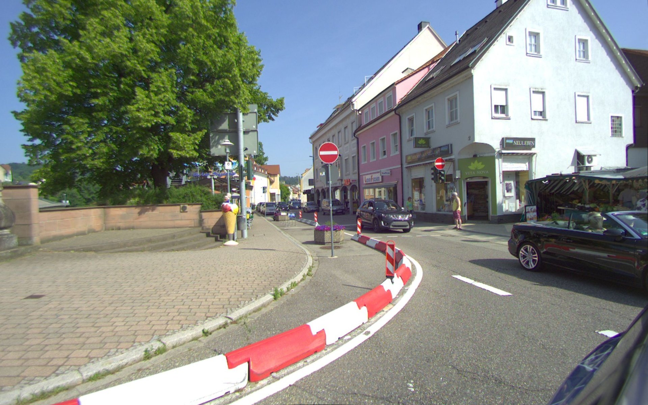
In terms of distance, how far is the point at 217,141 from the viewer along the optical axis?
15.4 m

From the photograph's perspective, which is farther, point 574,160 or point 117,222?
point 574,160

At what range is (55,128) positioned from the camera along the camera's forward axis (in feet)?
47.2

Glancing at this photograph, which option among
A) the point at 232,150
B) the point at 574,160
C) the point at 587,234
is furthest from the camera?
the point at 574,160

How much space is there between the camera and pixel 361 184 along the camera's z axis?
3200 centimetres

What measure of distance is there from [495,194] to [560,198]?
3088 mm

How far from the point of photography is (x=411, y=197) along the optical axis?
20935mm

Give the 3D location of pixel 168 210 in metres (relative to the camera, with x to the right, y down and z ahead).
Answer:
(-6.24, 0.47, 13.81)

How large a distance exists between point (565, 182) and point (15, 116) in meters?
26.9

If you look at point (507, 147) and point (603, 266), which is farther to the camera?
point (507, 147)

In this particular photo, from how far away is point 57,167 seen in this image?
48.3ft

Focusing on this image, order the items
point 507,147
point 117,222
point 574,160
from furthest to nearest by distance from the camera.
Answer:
point 574,160, point 507,147, point 117,222

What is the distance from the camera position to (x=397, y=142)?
24.8 m

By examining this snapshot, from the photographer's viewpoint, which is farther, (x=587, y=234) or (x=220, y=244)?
(x=220, y=244)

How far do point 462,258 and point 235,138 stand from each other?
11.0m

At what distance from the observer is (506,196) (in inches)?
702

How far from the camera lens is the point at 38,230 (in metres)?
9.75

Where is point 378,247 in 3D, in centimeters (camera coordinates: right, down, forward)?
(190, 152, 1088)

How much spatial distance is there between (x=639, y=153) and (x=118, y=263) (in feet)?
95.9

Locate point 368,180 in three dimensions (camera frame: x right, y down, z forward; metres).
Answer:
(4.37, -1.58, 29.85)

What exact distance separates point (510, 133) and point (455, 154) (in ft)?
8.89

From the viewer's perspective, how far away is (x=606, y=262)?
228 inches

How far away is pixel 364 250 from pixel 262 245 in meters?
4.01
